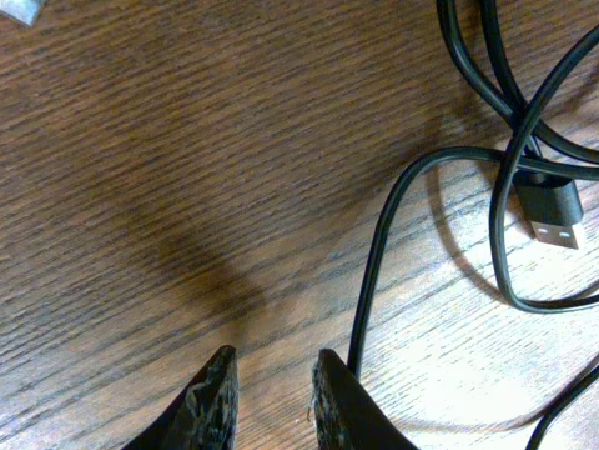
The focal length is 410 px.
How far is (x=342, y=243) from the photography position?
0.107m

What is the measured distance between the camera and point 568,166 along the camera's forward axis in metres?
0.116

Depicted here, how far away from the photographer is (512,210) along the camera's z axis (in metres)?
0.125

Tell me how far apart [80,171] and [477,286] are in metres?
0.115

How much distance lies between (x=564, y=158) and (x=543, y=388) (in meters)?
0.087

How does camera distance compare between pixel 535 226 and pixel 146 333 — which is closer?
pixel 146 333

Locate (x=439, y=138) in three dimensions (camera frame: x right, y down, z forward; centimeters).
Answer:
(3.7, -2.3, 10.9)

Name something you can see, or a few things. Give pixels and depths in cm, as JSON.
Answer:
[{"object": "USB plug", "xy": [545, 215], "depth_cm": 12.2}]

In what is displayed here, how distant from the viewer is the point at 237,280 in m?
0.099

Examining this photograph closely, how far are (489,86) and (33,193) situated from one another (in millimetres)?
110

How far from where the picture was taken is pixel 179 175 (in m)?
0.088

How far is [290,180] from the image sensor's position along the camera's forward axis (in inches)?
3.83

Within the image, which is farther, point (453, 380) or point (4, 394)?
point (453, 380)

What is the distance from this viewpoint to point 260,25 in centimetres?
8.6

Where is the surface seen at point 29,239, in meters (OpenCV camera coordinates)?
(-0.055, 0.003, 0.081)

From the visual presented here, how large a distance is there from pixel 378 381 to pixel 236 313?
0.053m

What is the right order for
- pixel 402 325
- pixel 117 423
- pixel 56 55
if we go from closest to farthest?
pixel 56 55, pixel 117 423, pixel 402 325

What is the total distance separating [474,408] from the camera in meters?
0.143
